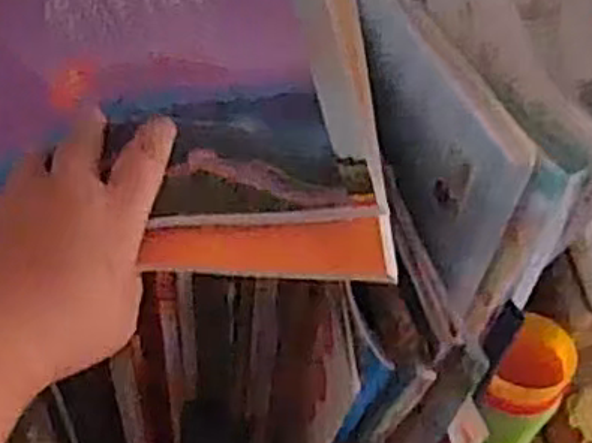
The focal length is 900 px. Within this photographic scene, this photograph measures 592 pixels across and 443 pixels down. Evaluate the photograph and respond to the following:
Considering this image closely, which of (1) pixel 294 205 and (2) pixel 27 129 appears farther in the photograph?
(2) pixel 27 129

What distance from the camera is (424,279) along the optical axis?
1.427 ft

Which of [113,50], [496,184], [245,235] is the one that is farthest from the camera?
[113,50]

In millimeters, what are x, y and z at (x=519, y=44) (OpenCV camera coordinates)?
(109, -88, 472)

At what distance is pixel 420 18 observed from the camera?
1.588 ft

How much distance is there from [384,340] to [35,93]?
220 mm

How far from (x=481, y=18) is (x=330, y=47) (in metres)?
0.08

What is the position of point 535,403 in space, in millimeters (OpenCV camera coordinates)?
(153, 118, 598)

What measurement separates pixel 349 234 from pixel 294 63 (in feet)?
0.35

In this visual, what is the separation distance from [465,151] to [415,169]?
0.04 metres

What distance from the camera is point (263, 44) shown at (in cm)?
47.0

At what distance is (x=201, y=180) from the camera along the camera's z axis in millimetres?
393

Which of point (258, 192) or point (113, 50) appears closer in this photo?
point (258, 192)

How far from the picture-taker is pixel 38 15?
51.2 centimetres

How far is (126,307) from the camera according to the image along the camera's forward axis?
1.148ft

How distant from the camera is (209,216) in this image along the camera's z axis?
38.6cm

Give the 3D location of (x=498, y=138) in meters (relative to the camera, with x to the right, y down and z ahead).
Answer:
(0.090, -0.037, 0.426)

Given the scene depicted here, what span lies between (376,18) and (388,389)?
0.651ft

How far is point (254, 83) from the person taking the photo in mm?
446

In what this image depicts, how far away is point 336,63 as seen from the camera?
0.46 m

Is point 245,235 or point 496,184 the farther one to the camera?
point 496,184

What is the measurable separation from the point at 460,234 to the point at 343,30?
12.2cm

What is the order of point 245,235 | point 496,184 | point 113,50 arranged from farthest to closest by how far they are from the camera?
1. point 113,50
2. point 496,184
3. point 245,235
